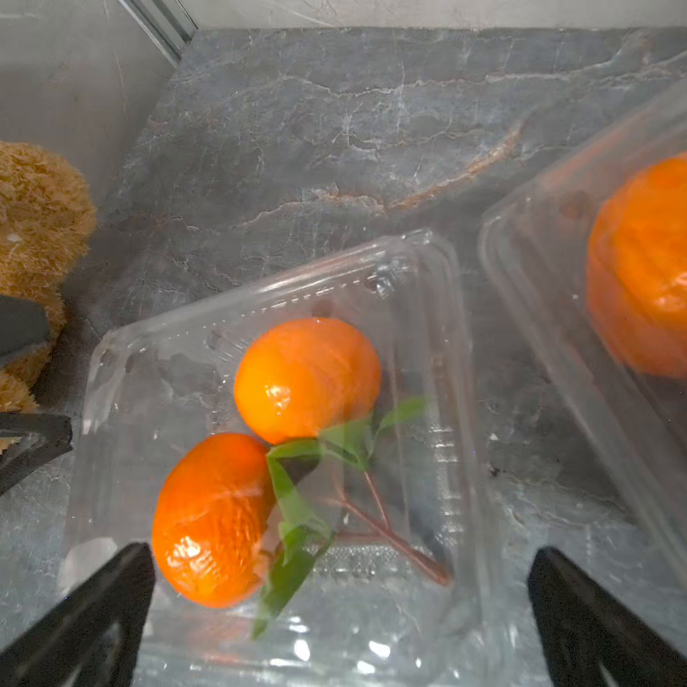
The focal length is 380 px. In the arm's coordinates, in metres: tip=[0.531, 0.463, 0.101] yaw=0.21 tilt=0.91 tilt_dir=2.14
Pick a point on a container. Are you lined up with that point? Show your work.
Container: at (372, 626)
Going straight down, the gripper lands at: (424, 540)
Offset right in the picture ≈ -0.024 m
Offset up in the picture ≈ -0.031 m
Picture right, in the arm's axes = (cos(yaw), sin(yaw)) = (cos(0.21), sin(0.21)) = (0.978, 0.208)
Picture up, in the arm's axes = (-sin(yaw), cos(yaw)) = (-0.208, 0.978)
Move = offset right × picture right + offset up × picture up = -0.024 × (0.978, 0.208) + (-0.031) × (-0.208, 0.978) = (-0.017, -0.035) m
Target = tip + move = (0.531, 0.463) + (-0.017, -0.035) = (0.514, 0.428) m
Length of the move = √((-0.017)² + (-0.035)²) = 0.039 m
Lined up (within 0.02 m)? 0.039 ≥ 0.02, so no
